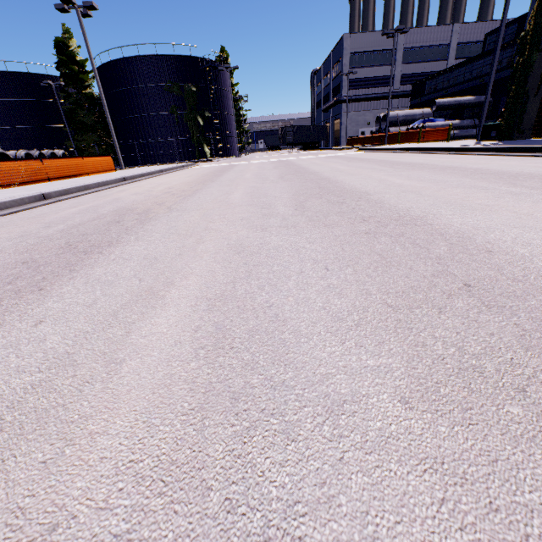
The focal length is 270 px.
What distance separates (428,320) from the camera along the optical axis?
1479mm

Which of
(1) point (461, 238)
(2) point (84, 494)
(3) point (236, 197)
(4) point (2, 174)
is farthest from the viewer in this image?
(4) point (2, 174)

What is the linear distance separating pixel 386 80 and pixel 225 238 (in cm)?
5217

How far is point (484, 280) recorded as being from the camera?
5.97 feet

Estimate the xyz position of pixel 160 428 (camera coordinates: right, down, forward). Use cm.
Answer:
(-42, 59, 102)

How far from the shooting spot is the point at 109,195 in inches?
330

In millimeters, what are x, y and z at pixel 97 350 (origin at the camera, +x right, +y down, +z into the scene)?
(-942, 431, 1475)

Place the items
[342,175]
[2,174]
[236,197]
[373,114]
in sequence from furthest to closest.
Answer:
1. [373,114]
2. [2,174]
3. [342,175]
4. [236,197]

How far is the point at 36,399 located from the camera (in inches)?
47.0

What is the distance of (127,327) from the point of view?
165 centimetres

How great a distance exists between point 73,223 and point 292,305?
477cm

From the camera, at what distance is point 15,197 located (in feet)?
22.9

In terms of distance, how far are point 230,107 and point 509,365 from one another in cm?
4900

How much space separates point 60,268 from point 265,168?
1216 cm

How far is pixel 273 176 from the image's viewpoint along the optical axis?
31.6 feet

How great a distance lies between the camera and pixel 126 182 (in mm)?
11805

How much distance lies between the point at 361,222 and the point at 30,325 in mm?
3266

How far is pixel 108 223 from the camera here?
4.48 metres

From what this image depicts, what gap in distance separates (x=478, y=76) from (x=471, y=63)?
7.49 feet

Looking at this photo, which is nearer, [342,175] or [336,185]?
[336,185]

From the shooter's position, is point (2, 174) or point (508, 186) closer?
point (508, 186)

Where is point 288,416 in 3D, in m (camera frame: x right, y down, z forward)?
(0.07, 0.55, 1.02)

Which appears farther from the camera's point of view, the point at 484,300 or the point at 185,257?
the point at 185,257
